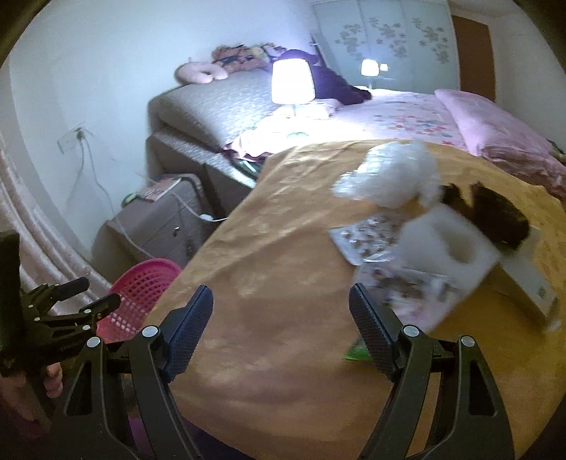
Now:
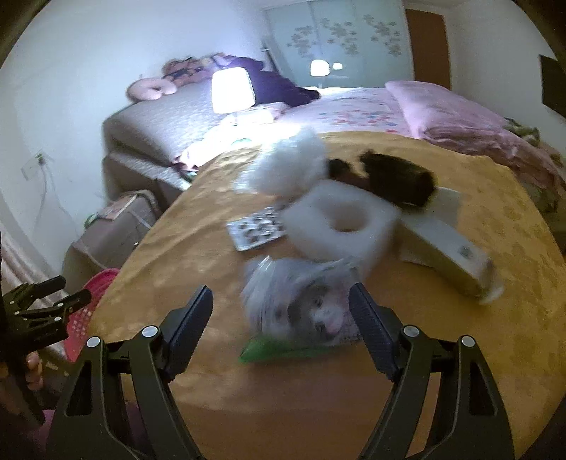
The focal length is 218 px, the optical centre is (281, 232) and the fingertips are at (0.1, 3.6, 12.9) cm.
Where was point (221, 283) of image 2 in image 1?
[332, 299]
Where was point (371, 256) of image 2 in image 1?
[475, 287]
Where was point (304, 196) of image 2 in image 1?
[421, 216]
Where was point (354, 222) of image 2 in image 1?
[464, 253]
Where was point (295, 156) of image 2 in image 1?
[415, 170]
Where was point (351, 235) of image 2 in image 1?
[465, 266]
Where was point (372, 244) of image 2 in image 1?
[482, 278]
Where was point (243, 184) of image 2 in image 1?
[348, 188]
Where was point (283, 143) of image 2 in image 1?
[399, 153]
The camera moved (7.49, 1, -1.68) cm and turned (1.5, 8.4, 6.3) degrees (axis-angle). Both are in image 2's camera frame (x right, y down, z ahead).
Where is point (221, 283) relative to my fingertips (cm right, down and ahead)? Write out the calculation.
Match in image 1: (332, 299)
Lens distortion: small
Without the rotation = (332, 299) rotated by (-1.5, -8.4, -6.3) degrees = (307, 299)
Shift in x = 307 - 221 = 86 px
Pixels from centre = 307 - 281 = 26 px
Depth = (focal length * move right - pixels from centre * move ahead) / shift = (218 * 7.49 - 26 * (-1.68)) / 86 = (1632.82 - (-43.68)) / 86 = 1676.5 / 86 = 19.5 cm
Right of the camera ~ -5.6 cm
Down from the camera ~ 4.7 cm
Offset = (right, down, depth) - fingertips = (-5.6, 4.7, 19.5) - (0.1, 3.6, 12.9) = (-5.7, 1.1, 6.6) cm
If I closed now, would that point be between the fingertips? no
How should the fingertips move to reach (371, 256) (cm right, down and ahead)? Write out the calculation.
Match in image 1: (475, 287)
Lens distortion: too large to triangulate
Depth by eye ~ 14.3 cm
Right of the camera ~ 6.3 cm
Down from the camera ~ 1.7 cm
Offset = (right, down, depth) - fingertips = (6.3, 1.7, 14.3) - (0.1, 3.6, 12.9) = (6.2, -1.9, 1.4) cm
If I closed now, would that point be between the fingertips? no
